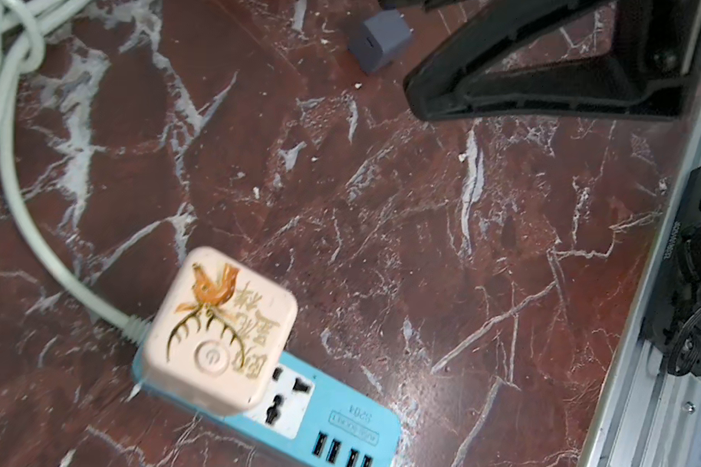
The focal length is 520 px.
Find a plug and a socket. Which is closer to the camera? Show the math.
Plug: at (226, 315), depth ~ 23.1 cm
Socket: at (323, 427), depth ~ 30.0 cm
Comparison: 23.1 < 30.0
Closer to the camera: plug
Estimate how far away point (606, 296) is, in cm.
44.5
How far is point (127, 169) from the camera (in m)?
0.322
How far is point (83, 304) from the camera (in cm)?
28.8
